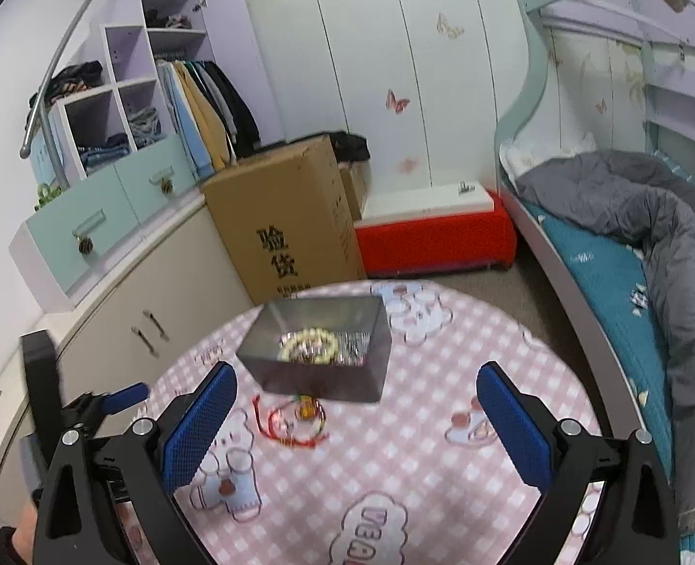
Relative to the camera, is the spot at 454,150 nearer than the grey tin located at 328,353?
no
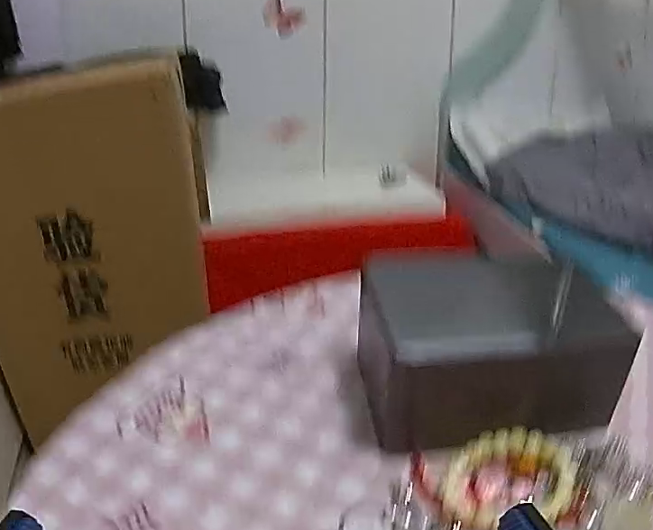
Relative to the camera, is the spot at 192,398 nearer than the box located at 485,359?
no
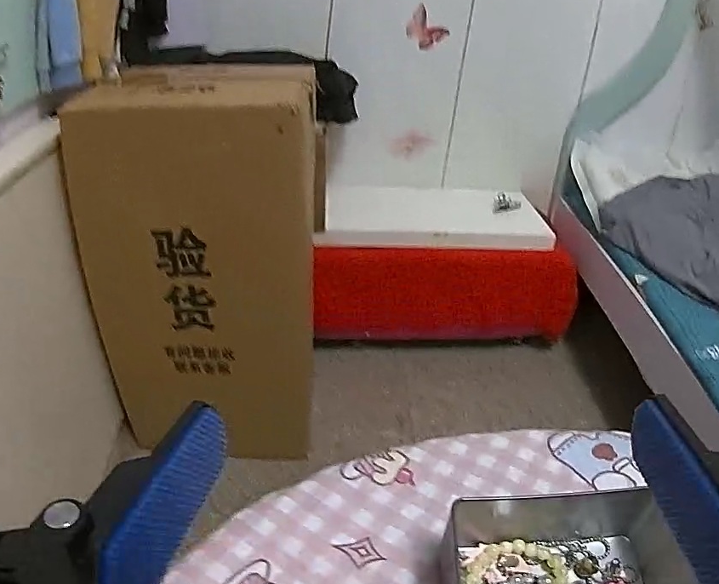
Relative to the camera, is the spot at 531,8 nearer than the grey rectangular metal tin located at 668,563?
no
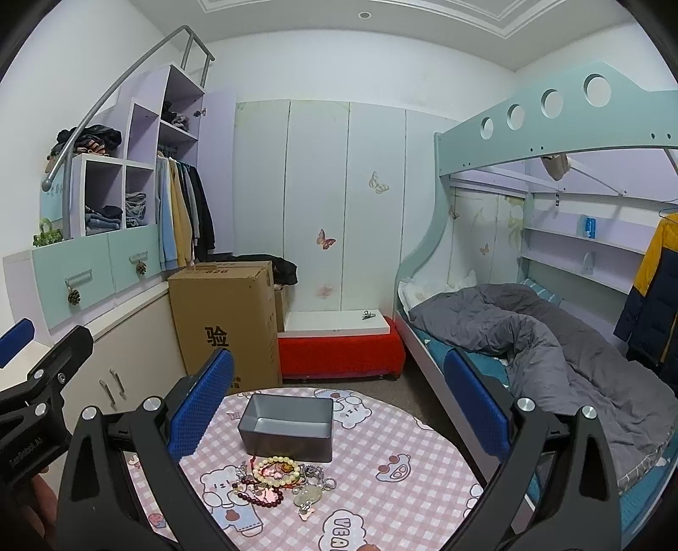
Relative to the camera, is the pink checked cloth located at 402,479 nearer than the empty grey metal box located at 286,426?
yes
